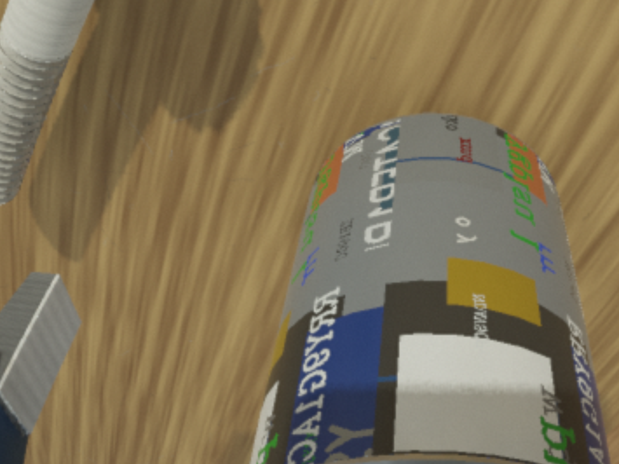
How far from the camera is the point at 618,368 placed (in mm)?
242

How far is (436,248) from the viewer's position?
0.456 feet

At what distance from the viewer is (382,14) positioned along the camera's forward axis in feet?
0.550

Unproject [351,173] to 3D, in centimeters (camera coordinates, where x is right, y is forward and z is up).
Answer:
(1.0, 17.2, 1.4)

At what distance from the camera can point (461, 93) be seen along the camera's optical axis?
0.585 feet

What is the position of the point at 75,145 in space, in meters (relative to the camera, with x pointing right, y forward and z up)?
(-0.073, 0.210, 0.025)

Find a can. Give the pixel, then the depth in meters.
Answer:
(433, 374), 0.115 meters

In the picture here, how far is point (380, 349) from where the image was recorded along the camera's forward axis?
0.122m

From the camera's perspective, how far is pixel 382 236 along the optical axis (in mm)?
146

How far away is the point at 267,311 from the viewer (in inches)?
9.64

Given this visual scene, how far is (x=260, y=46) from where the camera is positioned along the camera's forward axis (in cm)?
17.9
